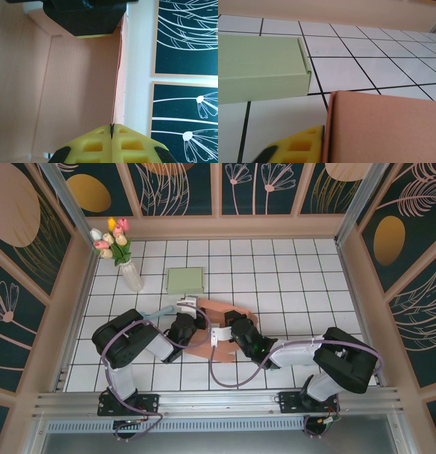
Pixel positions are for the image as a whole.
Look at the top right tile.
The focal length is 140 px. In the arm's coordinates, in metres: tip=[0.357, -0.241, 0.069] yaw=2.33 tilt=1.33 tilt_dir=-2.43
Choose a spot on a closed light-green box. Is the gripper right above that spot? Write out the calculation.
Closed light-green box: pixel (259, 71)
Spot straight below the gripper: (328, 131)
Offset right in the image ≈ -0.079 m
Offset up in the image ≈ 0.081 m
Image right, in the arm's axes = (cos(yaw), sin(yaw)) = (cos(2.33), sin(2.33)) = (-0.688, 0.725)
Image up, in the arm's axes = (-sin(yaw), cos(yaw)) = (-0.725, -0.688)
Move = offset right * image right + offset up * image up = -0.079 * (-0.688, 0.725) + 0.081 * (-0.725, -0.688) = (-0.004, -0.113) m
New position = tip + move = (0.357, -0.241) + (-0.004, -0.113) = (0.353, -0.354) m
Distance to move = sqrt((-0.004)^2 + (-0.113)^2) = 0.113 m
Lined up (within 0.02 m)? 0.113 >= 0.02, so no
